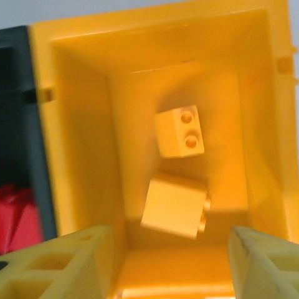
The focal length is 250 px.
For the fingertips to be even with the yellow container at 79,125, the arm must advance 5.9 cm.
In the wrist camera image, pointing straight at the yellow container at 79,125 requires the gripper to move up.
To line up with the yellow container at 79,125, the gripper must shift left.
